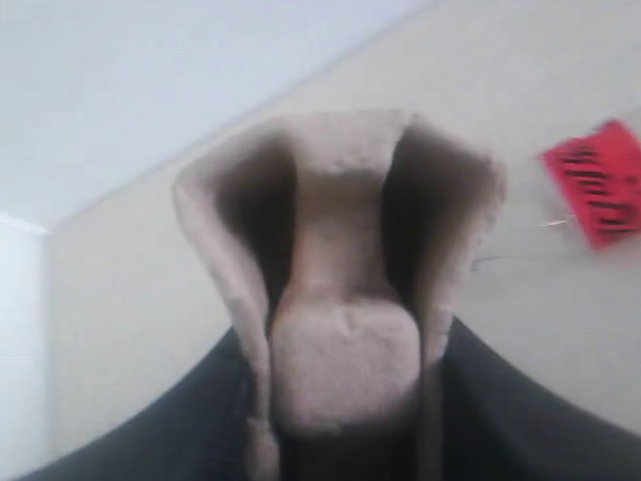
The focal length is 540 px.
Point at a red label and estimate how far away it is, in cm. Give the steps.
Position in the image: (605, 174)
Endpoints: (585, 137), (640, 231)
Apparent size = √((640 - 585)² + (231 - 137)²) = 109 px
Physical size ≈ 6.2 cm
Depth = focal length · physical size / apparent size = 540 · 6.2 / 109 = 30.7 cm
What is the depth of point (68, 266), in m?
0.551
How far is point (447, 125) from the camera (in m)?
0.404
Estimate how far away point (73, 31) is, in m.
0.395
